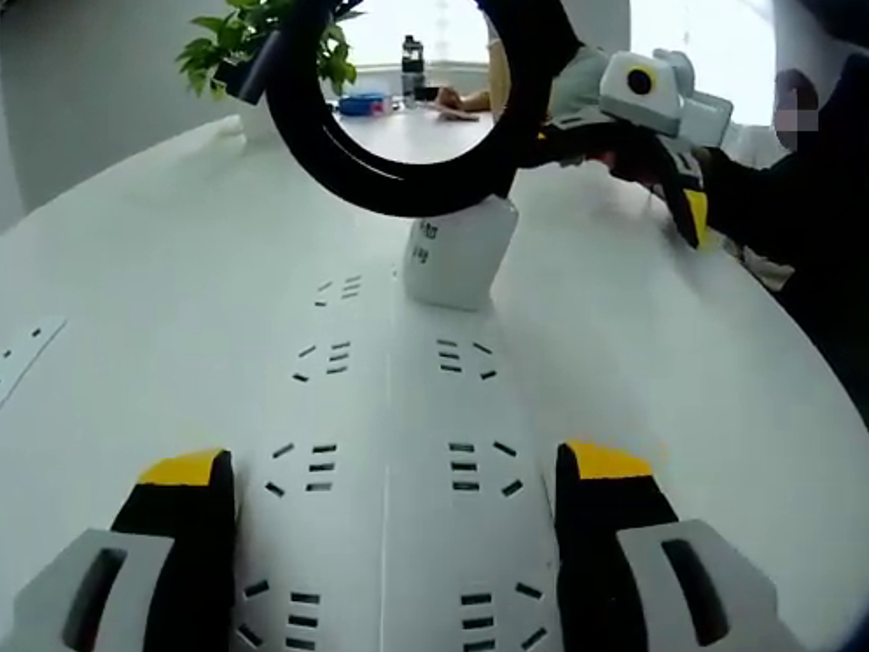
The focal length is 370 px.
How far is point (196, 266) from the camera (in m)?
0.257
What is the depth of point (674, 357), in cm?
15.5
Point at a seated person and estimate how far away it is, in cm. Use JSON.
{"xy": [546, 35], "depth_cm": 8.5}
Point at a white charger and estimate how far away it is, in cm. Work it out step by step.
Location: (458, 256)
Endpoints: (410, 237), (503, 260)
Apparent size = √((503 - 410)² + (260 - 237)²) = 96 px
Real size ≈ 3.7 cm
Depth = focal length × real size / apparent size = 370 × 3.7 / 96 = 14.3 cm
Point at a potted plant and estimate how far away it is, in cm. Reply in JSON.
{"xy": [240, 35], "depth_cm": 56.5}
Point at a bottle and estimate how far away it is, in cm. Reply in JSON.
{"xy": [411, 53], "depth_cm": 99.0}
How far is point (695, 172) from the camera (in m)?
0.198
